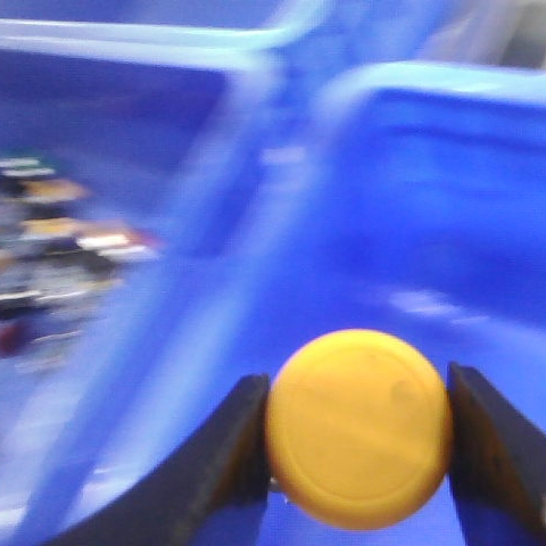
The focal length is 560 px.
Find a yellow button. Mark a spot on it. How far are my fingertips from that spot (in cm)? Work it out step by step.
Where the fingertips would meet: at (359, 412), depth ~ 11.7 cm
Yellow button: at (360, 421), depth ~ 9.8 cm
Ahead = object depth - fingertip depth = 9.8 - 11.7 = -1.9 cm
Right of the fingertips ~ 0.0 cm
Down from the fingertips ~ -0.4 cm
Straight-line distance = sqrt(ahead**2 + right**2 + down**2) = sqrt((-1.9)**2 + 0.0**2 + (-0.4)**2) = 1.9 cm
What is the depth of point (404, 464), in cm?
9.6
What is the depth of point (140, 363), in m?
0.244
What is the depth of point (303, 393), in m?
0.100
